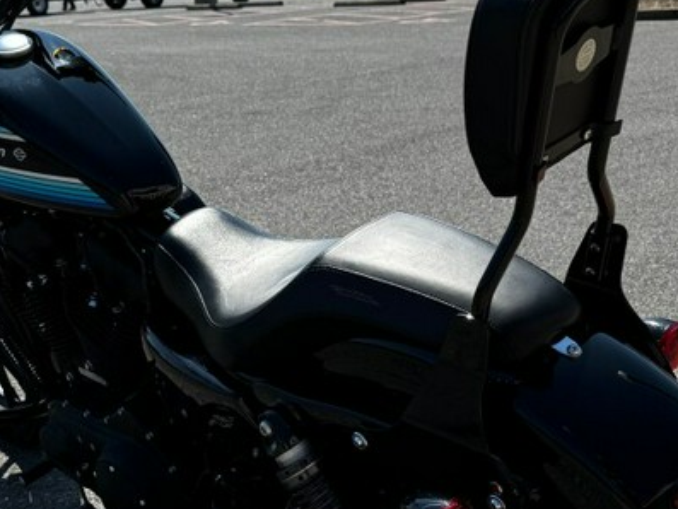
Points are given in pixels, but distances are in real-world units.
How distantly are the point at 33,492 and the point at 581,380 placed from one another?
2101mm

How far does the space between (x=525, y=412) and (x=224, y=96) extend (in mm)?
9596

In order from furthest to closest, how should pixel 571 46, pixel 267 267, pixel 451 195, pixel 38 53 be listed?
pixel 451 195, pixel 38 53, pixel 267 267, pixel 571 46

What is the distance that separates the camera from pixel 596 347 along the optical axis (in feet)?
6.47

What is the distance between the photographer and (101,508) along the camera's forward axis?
10.3ft

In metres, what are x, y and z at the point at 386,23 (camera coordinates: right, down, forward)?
(0.80, -4.05, 19.69)

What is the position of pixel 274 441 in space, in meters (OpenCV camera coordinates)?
(-0.13, 0.36, 2.08)

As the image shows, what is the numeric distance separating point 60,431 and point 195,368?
0.56m

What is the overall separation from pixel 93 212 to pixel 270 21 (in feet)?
64.4

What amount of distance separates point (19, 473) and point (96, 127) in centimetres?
139

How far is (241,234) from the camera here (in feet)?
8.31

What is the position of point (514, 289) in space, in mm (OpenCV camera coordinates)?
(310, 64, 1967)

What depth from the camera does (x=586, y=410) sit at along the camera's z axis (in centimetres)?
185

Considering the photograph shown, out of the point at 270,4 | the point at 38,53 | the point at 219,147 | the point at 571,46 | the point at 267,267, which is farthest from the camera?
the point at 270,4

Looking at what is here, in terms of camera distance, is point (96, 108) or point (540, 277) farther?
point (96, 108)

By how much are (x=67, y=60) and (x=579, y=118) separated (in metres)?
1.46

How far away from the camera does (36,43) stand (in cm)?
283

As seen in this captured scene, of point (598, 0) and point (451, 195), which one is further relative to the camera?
point (451, 195)

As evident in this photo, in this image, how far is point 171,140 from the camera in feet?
28.8

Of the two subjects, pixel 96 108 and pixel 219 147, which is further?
pixel 219 147

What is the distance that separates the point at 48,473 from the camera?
3347 mm

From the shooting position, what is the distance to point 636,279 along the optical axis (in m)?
5.13

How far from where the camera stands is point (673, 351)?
2.22 metres
